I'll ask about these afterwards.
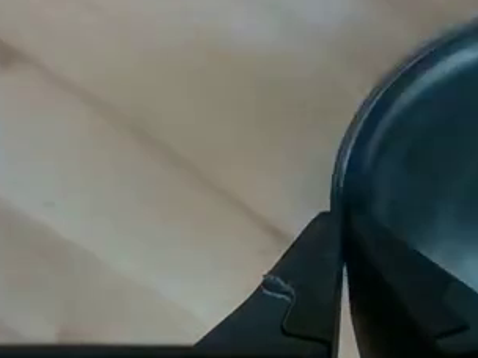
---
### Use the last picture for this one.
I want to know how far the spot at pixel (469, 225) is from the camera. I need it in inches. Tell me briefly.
5.0 inches.

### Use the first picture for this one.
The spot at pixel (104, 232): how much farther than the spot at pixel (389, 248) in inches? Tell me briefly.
My estimate is 2.8 inches.

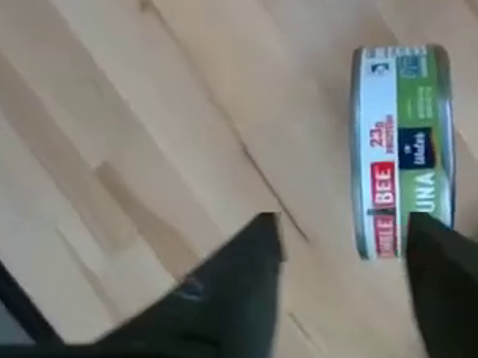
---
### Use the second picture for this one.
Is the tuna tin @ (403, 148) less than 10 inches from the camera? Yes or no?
yes

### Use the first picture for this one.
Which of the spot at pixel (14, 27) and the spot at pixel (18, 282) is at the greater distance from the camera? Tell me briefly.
The spot at pixel (18, 282) is farther.

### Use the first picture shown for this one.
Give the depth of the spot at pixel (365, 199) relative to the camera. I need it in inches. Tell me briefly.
About 5.1 inches from the camera.

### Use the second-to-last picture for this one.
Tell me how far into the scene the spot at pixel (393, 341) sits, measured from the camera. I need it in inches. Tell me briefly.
I'd estimate 2.9 inches.

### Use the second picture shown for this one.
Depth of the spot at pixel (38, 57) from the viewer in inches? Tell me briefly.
Estimated at 11.5 inches.

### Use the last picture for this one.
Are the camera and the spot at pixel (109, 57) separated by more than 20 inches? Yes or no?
no

